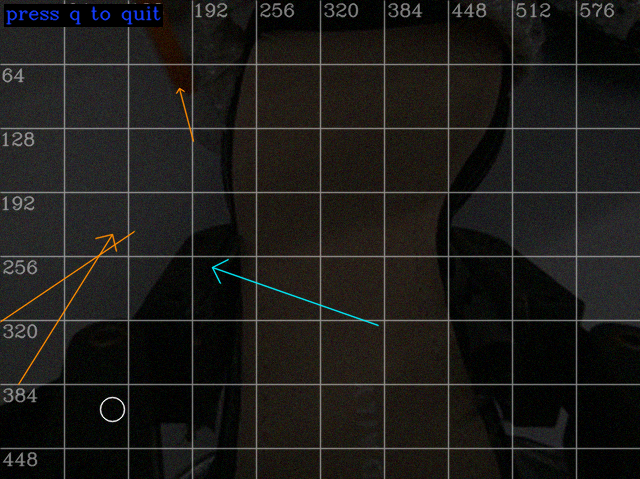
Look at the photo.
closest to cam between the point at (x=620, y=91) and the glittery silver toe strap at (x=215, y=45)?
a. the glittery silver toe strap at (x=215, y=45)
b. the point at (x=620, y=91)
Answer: a. the glittery silver toe strap at (x=215, y=45)
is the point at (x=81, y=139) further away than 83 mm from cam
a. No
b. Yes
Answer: b. Yes
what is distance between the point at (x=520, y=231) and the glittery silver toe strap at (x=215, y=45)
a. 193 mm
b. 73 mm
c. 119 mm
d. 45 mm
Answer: c. 119 mm
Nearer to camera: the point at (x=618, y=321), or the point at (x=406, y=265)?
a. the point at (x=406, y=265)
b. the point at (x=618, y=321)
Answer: a. the point at (x=406, y=265)
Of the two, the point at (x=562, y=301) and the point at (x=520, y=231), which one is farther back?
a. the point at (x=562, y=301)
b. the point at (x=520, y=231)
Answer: b. the point at (x=520, y=231)
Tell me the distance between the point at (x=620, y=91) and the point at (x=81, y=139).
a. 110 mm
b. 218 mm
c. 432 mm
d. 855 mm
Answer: b. 218 mm
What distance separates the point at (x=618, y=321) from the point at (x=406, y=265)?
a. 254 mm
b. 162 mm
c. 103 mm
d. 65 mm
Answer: c. 103 mm
